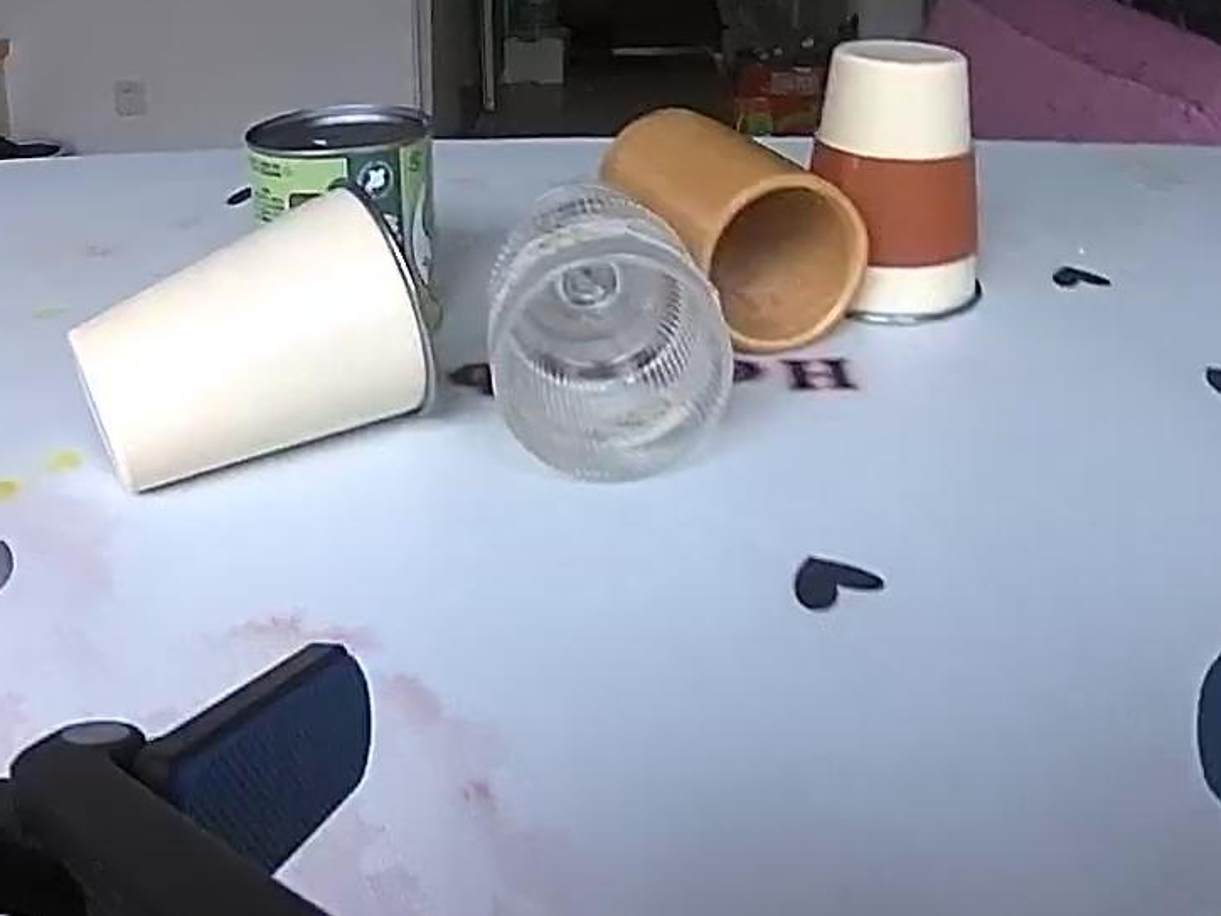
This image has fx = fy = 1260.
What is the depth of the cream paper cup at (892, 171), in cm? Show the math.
Actual span ≈ 11.3 cm
Endpoints: (883, 40), (904, 319)
Apparent span = √((904 − 883)² + (319 − 40)²) = 280 px
Distance from the camera = focal length × actual span ÷ apparent span = 1260 × 11.3 ÷ 280 = 50.9 cm
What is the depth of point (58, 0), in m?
2.578
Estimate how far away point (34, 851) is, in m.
0.079
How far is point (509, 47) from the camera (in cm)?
416.4
